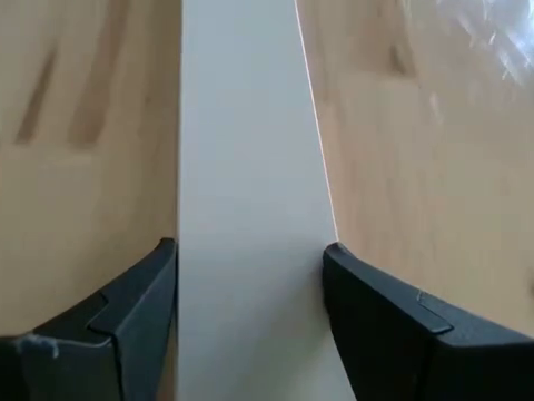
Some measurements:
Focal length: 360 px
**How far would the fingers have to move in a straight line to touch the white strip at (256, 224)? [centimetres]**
~1.6 cm

